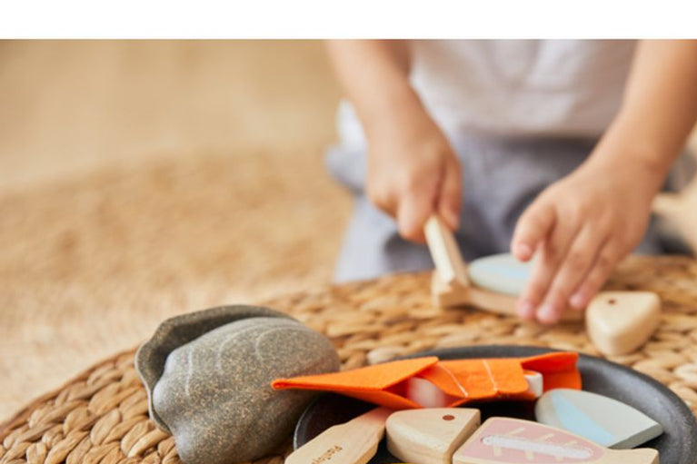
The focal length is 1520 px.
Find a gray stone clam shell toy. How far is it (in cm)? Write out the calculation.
Position in the image: (229, 380)
Endpoints: (149, 412), (330, 341)
Apparent size = √((330 - 149)² + (412 - 341)²) = 194 px
True size ≈ 8.0 cm
Depth = focal length · true size / apparent size = 1520 · 8.0 / 194 = 62.7 cm
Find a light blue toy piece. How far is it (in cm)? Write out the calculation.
Position in the image: (596, 418)
Endpoints: (536, 401), (662, 433)
Apparent size = √((662 - 536)² + (433 - 401)²) = 130 px
True size ≈ 5.3 cm
Depth = focal length · true size / apparent size = 1520 · 5.3 / 130 = 62.0 cm
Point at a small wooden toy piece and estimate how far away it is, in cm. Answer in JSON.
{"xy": [549, 459], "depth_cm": 58.2}
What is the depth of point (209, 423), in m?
0.611
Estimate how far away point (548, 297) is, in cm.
74.2
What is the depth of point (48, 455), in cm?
63.2
